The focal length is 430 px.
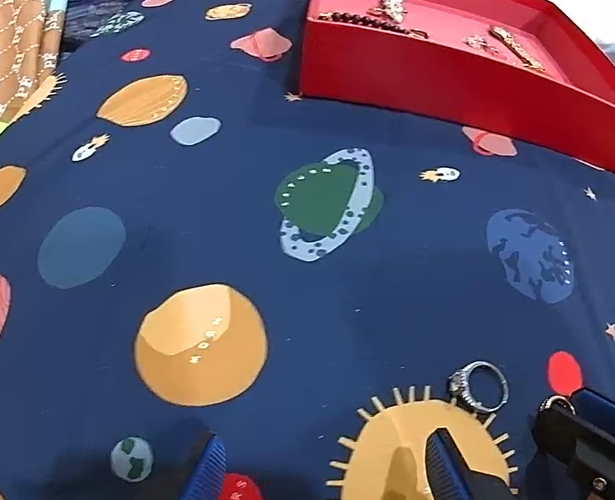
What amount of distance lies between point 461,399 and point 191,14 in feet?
1.130

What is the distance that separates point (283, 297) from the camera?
156 millimetres

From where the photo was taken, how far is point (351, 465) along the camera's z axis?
0.401 feet

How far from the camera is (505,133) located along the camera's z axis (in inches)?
9.36

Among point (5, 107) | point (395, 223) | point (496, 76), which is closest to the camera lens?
point (395, 223)

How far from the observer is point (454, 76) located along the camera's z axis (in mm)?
211

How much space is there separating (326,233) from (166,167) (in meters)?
0.083

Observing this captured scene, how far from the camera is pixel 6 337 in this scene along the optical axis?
0.135m

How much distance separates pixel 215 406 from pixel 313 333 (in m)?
0.043

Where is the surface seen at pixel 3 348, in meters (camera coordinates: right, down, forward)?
(-0.119, 0.032, 0.132)

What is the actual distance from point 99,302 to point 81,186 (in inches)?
2.67

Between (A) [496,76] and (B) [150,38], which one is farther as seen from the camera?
(B) [150,38]

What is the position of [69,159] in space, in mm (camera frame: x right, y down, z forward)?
(-122, -51, 194)

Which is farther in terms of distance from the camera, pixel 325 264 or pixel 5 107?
pixel 5 107

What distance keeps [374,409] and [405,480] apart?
0.026 meters

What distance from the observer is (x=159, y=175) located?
0.189m

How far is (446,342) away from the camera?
0.152m

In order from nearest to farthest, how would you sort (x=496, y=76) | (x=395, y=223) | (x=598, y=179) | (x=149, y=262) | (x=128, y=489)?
(x=128, y=489)
(x=149, y=262)
(x=395, y=223)
(x=496, y=76)
(x=598, y=179)

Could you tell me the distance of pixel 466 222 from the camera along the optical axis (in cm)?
19.0

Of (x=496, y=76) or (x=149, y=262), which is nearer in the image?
(x=149, y=262)

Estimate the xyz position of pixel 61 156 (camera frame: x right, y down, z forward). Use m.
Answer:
(-0.128, -0.054, 0.195)

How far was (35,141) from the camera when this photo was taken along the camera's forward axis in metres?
0.204

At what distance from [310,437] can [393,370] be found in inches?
1.51
